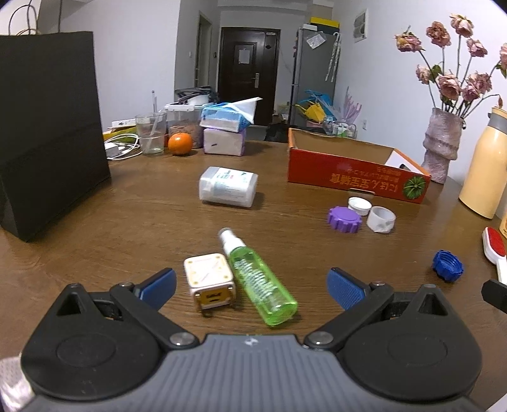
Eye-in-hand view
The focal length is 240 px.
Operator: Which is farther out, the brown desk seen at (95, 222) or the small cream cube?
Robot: The brown desk.
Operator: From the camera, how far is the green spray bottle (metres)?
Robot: 0.207 m.
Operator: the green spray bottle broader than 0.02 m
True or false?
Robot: True.
